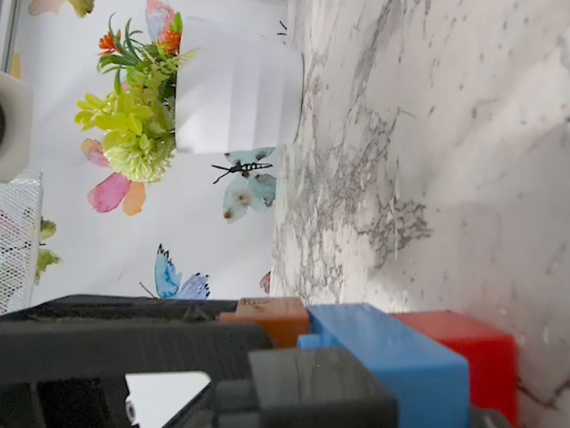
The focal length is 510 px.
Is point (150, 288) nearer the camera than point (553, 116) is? nope
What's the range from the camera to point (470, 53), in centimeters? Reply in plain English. Maybe 13.7 centimetres.
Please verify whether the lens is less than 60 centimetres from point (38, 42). nope
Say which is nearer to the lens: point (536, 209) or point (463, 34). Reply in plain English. Point (536, 209), it seems.
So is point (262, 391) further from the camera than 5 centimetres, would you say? yep
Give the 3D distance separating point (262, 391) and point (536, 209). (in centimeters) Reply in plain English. My estimate is 6.8 centimetres.
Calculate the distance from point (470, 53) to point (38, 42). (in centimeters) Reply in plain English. Somewhere around 74.1 centimetres.
